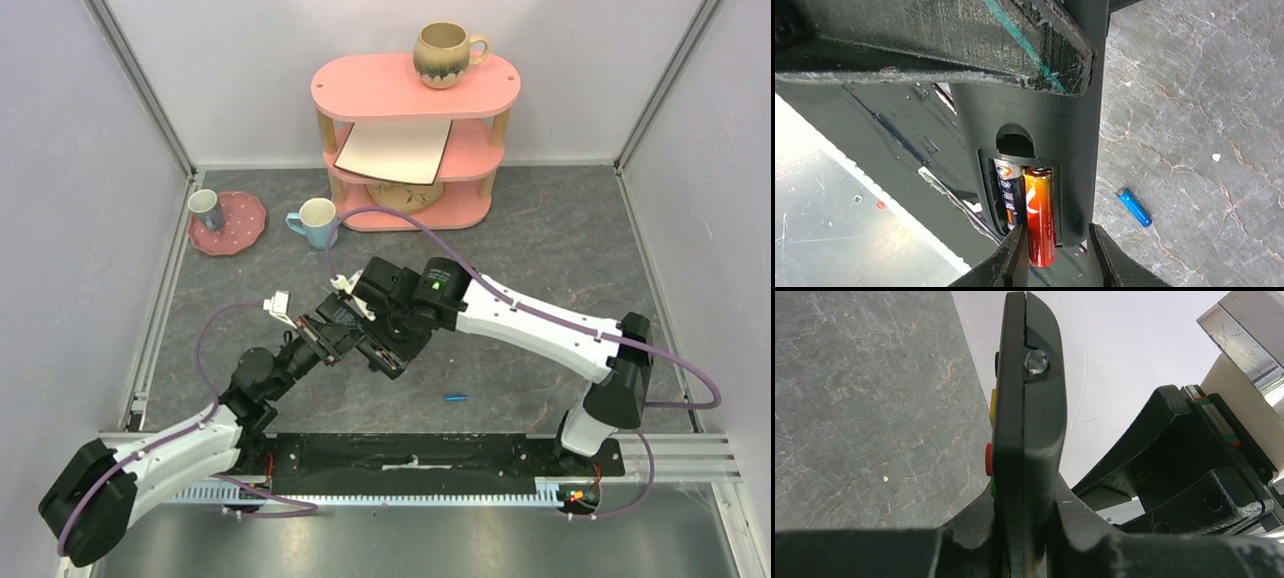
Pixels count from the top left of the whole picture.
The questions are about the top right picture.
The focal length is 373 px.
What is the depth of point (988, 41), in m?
0.08
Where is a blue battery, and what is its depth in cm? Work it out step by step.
Position in the image: (1134, 207)
Edge pixels: (1120, 189), (1150, 225)
Apparent size = sqrt((1150 - 1120)^2 + (225 - 189)^2) = 47 px
Actual size: about 4.4 cm
Distance from the camera = focal length * actual size / apparent size = 373 * 4.4 / 47 = 34.9 cm
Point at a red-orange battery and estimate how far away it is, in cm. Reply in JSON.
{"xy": [1037, 213], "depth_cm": 13.3}
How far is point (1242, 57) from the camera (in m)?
0.27
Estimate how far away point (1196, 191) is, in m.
0.33
